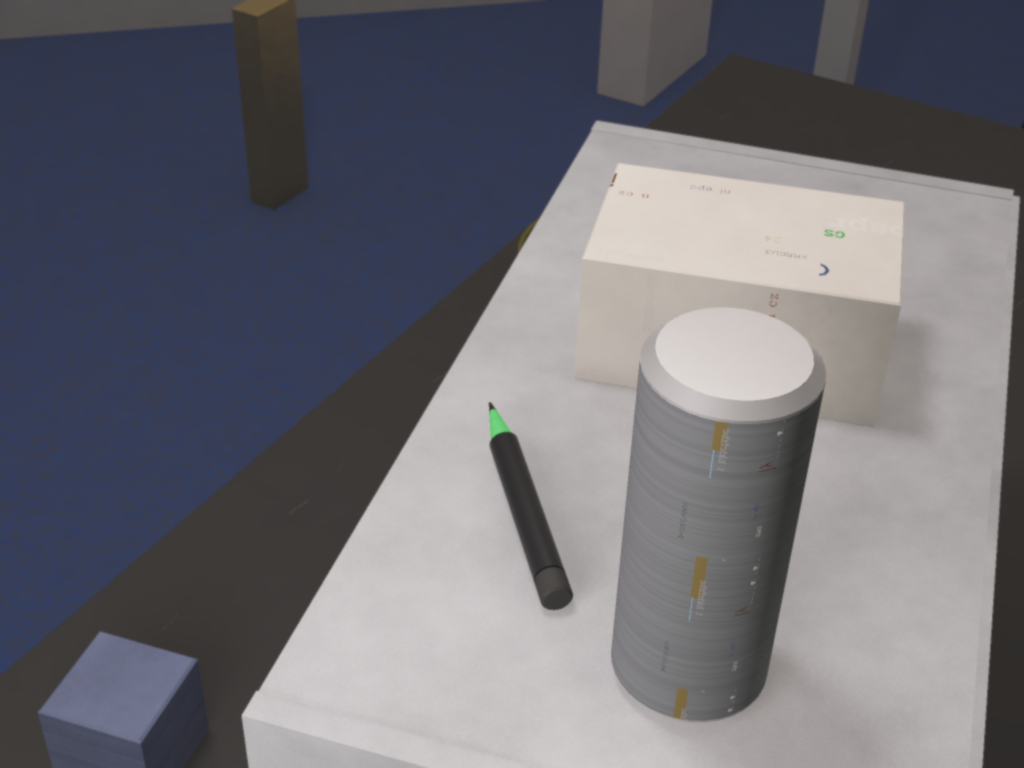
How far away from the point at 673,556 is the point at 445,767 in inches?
4.03

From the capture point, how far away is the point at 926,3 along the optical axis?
3985 millimetres

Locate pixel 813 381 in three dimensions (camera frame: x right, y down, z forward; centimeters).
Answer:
(8.4, -0.1, 39.9)

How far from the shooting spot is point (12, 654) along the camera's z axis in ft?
6.609

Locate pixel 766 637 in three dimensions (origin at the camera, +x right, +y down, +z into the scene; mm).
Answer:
(81, 81, 453)

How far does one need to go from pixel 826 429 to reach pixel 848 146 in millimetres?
733

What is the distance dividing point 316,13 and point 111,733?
11.013ft

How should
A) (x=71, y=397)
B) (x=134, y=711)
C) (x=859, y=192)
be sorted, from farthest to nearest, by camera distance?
(x=71, y=397), (x=859, y=192), (x=134, y=711)

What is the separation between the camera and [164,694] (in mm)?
686

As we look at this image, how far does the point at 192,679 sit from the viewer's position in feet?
2.314

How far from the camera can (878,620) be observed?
508 millimetres

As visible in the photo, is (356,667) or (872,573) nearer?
(356,667)

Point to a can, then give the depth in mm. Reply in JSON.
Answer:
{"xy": [712, 508], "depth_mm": 408}

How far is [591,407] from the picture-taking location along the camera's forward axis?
0.602m

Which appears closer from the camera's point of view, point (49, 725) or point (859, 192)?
point (49, 725)

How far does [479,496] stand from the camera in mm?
556

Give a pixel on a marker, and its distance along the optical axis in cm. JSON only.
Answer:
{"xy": [528, 516], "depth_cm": 53.0}

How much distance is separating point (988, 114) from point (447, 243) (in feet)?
4.702

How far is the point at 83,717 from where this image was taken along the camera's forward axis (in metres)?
0.674
